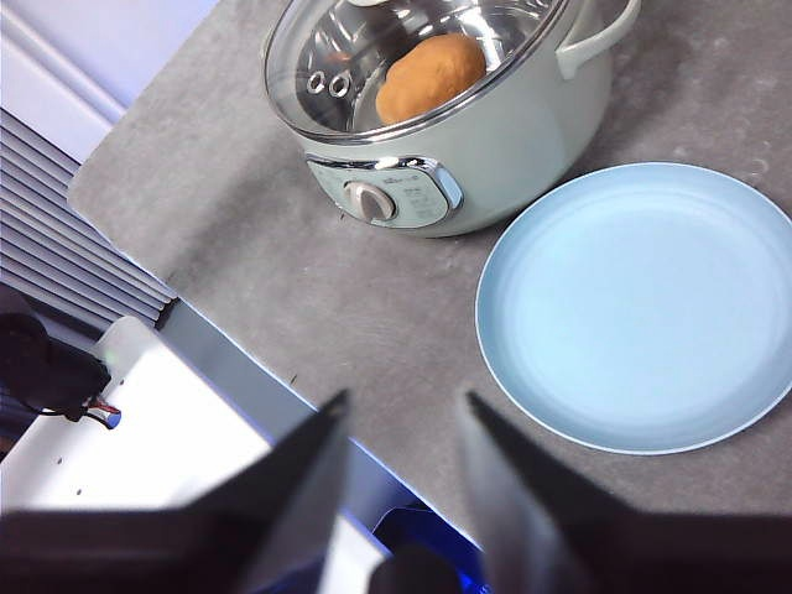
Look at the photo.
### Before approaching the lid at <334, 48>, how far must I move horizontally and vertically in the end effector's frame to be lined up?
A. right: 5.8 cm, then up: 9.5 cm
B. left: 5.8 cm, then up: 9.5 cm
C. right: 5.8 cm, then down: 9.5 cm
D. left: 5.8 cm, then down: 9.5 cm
B

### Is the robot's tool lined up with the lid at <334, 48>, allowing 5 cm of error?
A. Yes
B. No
B

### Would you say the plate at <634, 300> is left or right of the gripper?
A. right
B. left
A

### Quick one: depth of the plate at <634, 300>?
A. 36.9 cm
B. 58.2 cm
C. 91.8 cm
A

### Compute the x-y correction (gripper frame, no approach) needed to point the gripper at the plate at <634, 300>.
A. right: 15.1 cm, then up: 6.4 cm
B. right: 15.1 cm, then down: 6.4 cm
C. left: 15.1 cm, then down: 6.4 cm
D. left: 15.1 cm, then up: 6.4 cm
B

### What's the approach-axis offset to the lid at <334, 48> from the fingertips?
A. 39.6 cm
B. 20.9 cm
A

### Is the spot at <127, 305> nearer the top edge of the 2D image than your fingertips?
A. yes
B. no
A

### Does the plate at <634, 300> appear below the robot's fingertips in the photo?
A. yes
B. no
B

